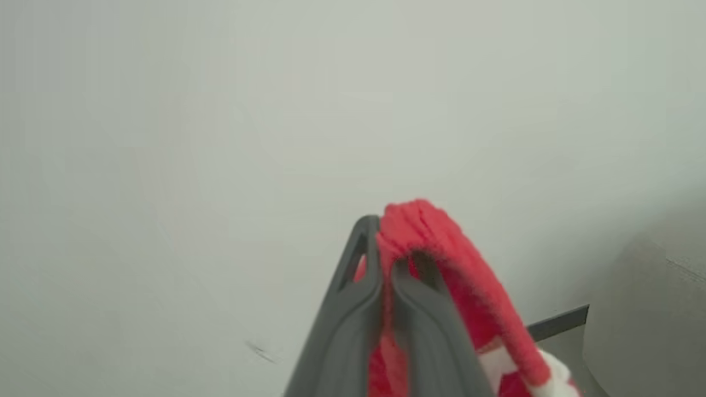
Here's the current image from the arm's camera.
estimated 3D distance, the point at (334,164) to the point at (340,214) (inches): 3.2
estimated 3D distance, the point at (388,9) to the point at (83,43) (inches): 14.3
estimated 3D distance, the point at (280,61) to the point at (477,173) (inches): 13.8
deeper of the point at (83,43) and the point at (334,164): point at (334,164)
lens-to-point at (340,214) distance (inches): 25.0
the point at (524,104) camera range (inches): 25.1
